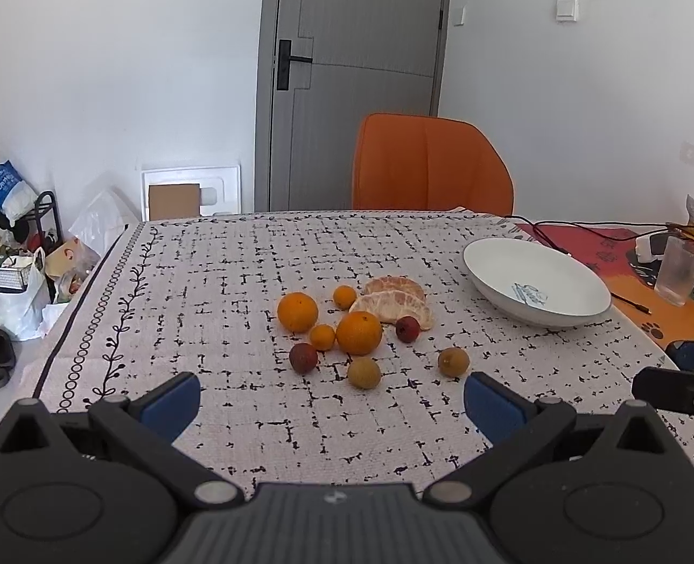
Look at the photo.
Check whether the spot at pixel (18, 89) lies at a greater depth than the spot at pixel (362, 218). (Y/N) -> Y
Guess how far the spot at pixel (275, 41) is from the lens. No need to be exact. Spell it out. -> one hundred fifty centimetres
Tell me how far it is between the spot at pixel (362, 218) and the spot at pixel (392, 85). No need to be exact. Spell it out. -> one hundred thirty-six centimetres
